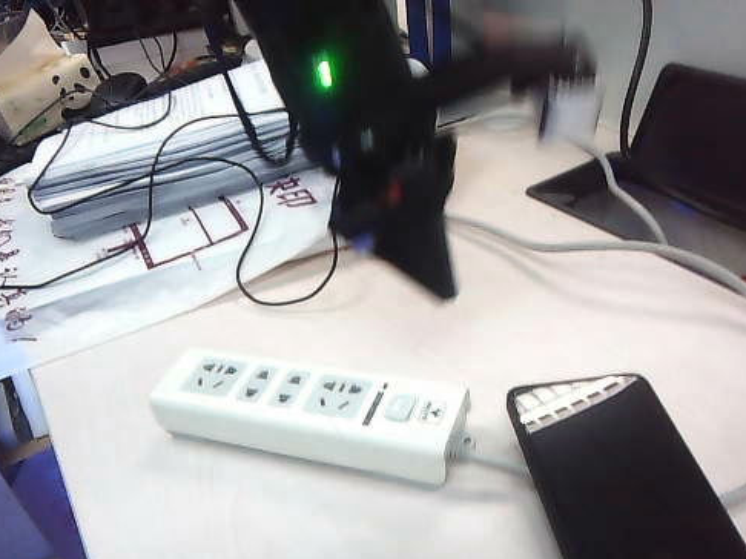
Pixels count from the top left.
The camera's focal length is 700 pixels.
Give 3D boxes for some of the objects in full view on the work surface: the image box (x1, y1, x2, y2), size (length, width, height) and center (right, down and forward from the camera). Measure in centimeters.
- white power strip: [150, 350, 470, 484]; [19.4, 5.5, 3.5]; [-4.0, 8.5, 42.2] cm

